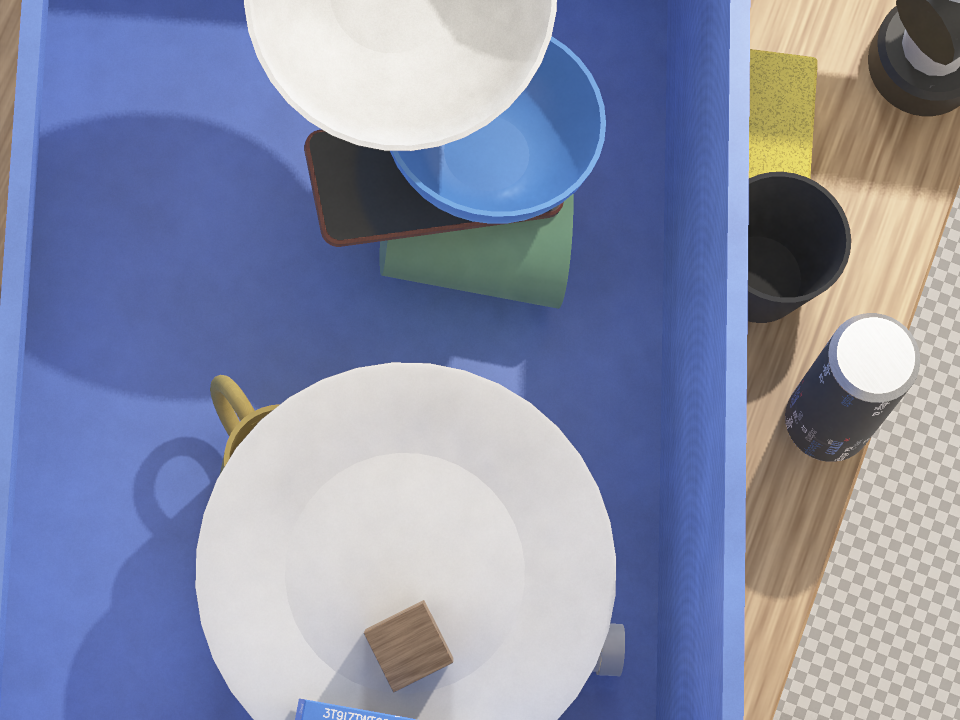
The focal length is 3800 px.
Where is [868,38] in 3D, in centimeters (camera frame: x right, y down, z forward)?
(24.0, -19.9, 235.3)

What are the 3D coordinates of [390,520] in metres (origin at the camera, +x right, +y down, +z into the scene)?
(-0.050, 0.090, 2.122)

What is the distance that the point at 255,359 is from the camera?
88.24 inches

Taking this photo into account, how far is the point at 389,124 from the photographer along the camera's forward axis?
6.970ft

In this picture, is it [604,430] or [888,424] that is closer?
[604,430]

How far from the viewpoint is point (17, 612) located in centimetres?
218.0

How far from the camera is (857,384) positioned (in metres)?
2.142

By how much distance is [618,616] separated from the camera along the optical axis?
222.2 centimetres

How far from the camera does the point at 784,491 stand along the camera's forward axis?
2.260 m

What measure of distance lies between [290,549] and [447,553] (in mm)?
88

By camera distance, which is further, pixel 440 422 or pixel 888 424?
pixel 888 424

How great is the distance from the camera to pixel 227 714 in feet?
7.143

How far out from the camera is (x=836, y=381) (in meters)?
2.147

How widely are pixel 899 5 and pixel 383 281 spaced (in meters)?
0.348

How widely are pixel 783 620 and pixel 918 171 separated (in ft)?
0.980

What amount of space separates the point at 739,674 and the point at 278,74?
42.0 cm

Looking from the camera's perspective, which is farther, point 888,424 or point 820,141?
point 888,424
